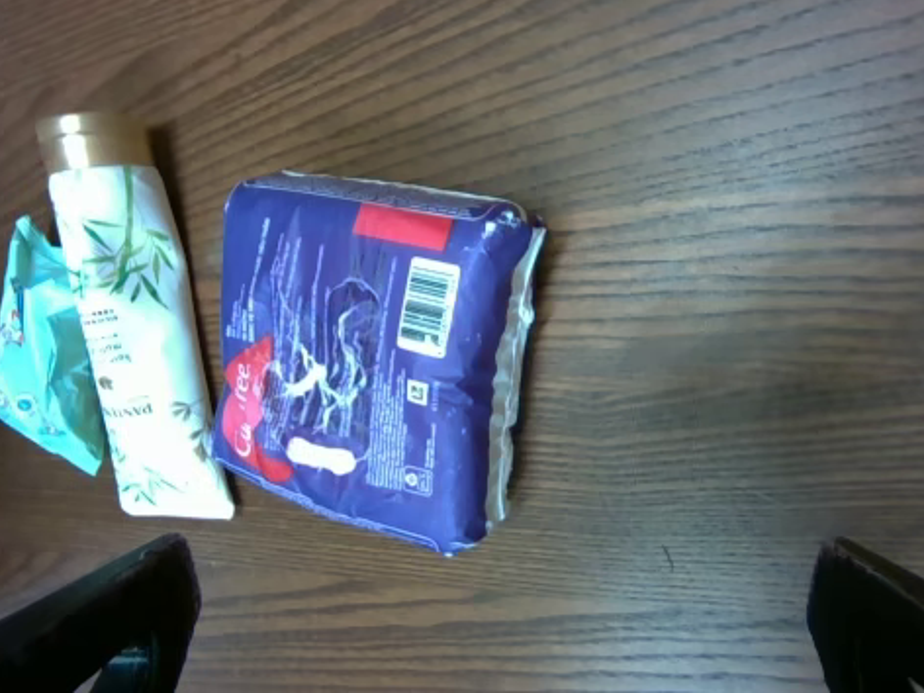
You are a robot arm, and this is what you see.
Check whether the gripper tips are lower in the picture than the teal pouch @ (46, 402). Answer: Yes
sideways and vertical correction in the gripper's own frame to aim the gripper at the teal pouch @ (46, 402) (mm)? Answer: Left 253mm; down 106mm
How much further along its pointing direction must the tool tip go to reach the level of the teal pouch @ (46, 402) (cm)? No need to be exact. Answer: About 23cm
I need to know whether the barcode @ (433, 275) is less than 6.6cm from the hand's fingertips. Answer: No
